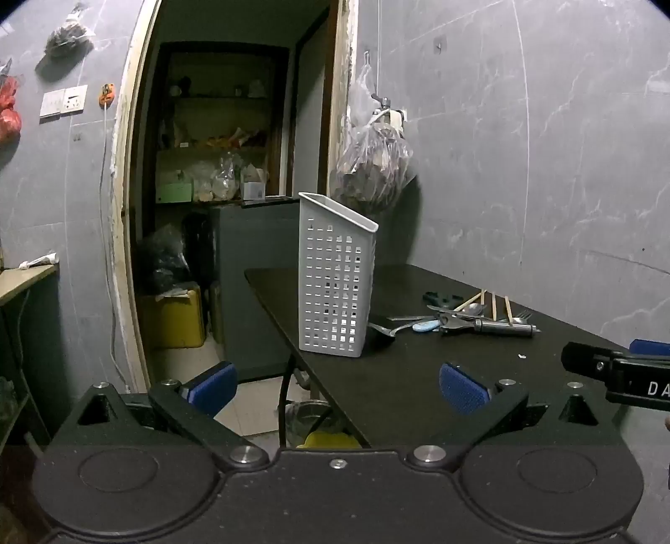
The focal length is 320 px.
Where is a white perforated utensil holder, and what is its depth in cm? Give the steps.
Pixel: (337, 280)
Edge pixels: (298, 274), (372, 274)
Apparent span = 372 − 298 = 74 px
Real span ≈ 7.9 cm
Depth = focal length × real span / apparent span = 320 × 7.9 / 74 = 34.2 cm
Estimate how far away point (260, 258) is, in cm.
134.6
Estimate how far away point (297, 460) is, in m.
0.055
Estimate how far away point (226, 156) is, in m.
1.911
